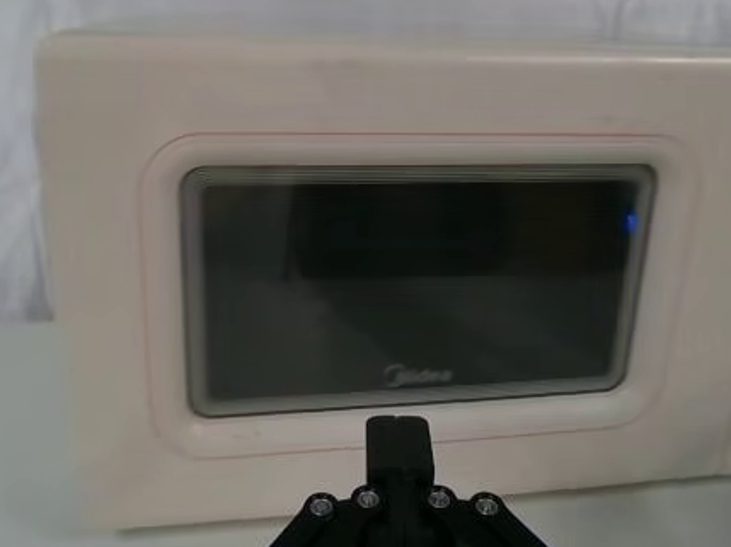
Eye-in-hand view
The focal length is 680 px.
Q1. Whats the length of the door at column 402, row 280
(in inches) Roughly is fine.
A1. I make the door at column 402, row 280 about 9 inches.

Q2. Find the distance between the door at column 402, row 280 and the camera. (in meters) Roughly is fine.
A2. Roughly 0.32 meters.

